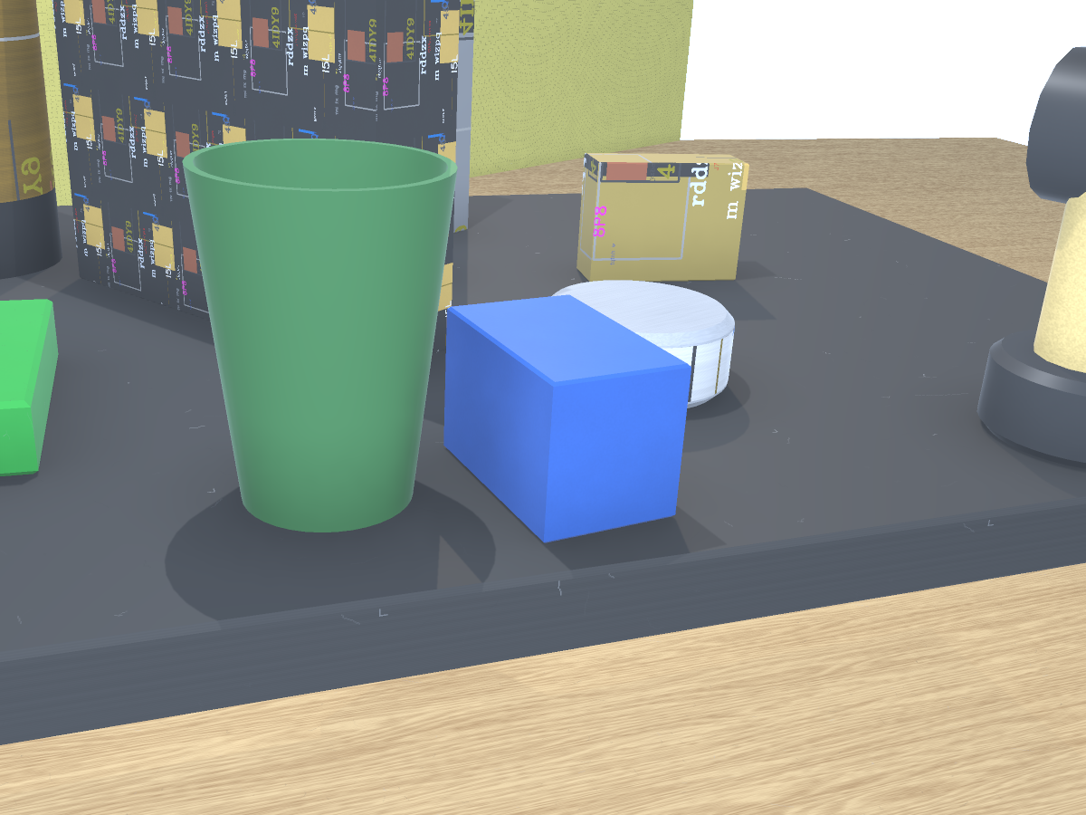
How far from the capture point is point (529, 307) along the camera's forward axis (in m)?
0.431

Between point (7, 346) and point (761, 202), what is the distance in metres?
0.602

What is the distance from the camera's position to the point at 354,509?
0.380 m

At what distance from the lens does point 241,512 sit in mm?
391

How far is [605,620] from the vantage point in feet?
1.240

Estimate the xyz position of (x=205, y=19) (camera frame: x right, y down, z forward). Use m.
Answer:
(-0.147, -0.170, 0.511)

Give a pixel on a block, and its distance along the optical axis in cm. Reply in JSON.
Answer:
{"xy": [565, 414], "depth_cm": 36.6}

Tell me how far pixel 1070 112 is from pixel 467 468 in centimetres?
26.3

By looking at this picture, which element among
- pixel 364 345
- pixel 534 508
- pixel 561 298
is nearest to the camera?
pixel 364 345

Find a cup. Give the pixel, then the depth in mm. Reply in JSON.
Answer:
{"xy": [322, 317], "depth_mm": 345}

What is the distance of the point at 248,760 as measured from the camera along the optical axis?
1367 millimetres

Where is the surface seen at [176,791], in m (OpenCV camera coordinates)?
(-0.411, 0.431, 1.311)

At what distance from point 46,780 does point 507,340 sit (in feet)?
3.808

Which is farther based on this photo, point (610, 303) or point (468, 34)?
point (468, 34)

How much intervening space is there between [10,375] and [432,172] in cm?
17.1

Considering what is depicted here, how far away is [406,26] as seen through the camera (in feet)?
1.546

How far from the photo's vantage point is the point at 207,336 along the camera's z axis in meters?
0.549

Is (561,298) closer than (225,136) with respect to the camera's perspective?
Yes

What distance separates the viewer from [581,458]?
37.6 cm
